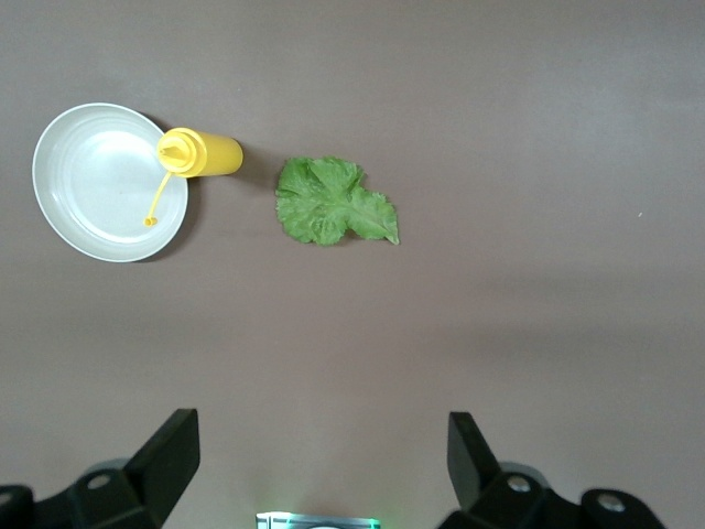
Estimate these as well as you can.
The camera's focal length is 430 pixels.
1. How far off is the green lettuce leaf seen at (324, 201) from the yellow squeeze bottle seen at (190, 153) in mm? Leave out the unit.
187
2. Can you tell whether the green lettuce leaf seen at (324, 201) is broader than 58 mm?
Yes
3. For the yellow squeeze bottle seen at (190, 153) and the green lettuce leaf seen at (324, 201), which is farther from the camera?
green lettuce leaf
